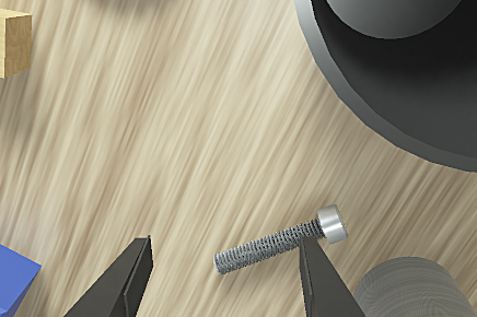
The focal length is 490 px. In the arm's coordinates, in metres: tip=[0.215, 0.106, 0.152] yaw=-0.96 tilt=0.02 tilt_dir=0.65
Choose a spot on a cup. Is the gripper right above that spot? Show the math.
Cup: pixel (452, 21)
Spot straight below the gripper: (235, 161)
Error right in the picture ≈ 0.080 m
Error up in the picture ≈ 0.056 m
Picture right, in the arm's axes = (cos(yaw), sin(yaw)) = (cos(-0.96), sin(-0.96)) = (0.574, -0.819)
Picture up, in the arm's axes = (-sin(yaw), cos(yaw)) = (0.819, 0.574)
Move = error right * picture right + error up * picture up = 0.080 * (0.574, -0.819) + 0.056 * (0.819, 0.574) = (0.092, -0.033) m
Target = tip + move = (0.215, 0.106) + (0.092, -0.033) = (0.307, 0.073) m
Length of the move = sqrt(0.092^2 + (-0.033)^2) = 0.098 m
Lined up (within 0.02 m)? 0.098 >= 0.02, so no
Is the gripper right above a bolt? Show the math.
Bolt: pixel (282, 241)
Spot straight below the gripper: (235, 161)
Error right in the picture ≈ 0.020 m
Error up in the picture ≈ -0.032 m
Picture right, in the arm's axes = (cos(yaw), sin(yaw)) = (cos(-0.96), sin(-0.96)) = (0.574, -0.819)
Picture up, in the arm's axes = (-sin(yaw), cos(yaw)) = (0.819, 0.574)
Move = error right * picture right + error up * picture up = 0.020 * (0.574, -0.819) + (-0.032) * (0.819, 0.574) = (-0.015, -0.035) m
Target = tip + move = (0.215, 0.106) + (-0.015, -0.035) = (0.200, 0.071) m
Length of the move = sqrt((-0.015)^2 + (-0.035)^2) = 0.038 m
Lined up (within 0.02 m)? 0.038 >= 0.02, so no
